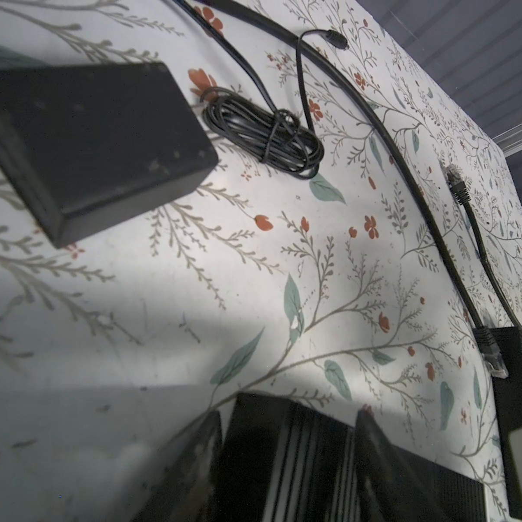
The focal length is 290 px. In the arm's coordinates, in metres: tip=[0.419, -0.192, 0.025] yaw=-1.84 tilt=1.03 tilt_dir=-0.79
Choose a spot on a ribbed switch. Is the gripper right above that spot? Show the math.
Ribbed switch: at (286, 455)
Going straight down, the gripper lands at: (285, 430)
Gap right in the image ≈ -0.006 m
Gap up in the image ≈ -0.005 m
Image right, in the arm's axes = (cos(yaw), sin(yaw)) = (cos(-1.84), sin(-1.84)) = (-0.266, -0.964)
Image up, in the arm's axes = (-sin(yaw), cos(yaw)) = (0.964, -0.266)
Move = gap right × image right + gap up × image up = -0.006 × (-0.266, -0.964) + (-0.005) × (0.964, -0.266) = (-0.003, 0.007) m
Goal = tip + move = (0.419, -0.192) + (-0.003, 0.007) = (0.416, -0.185) m
Distance to move = √((-0.003)² + 0.007²) = 0.008 m
Lined up (within 0.02 m)? 0.008 < 0.02, so yes
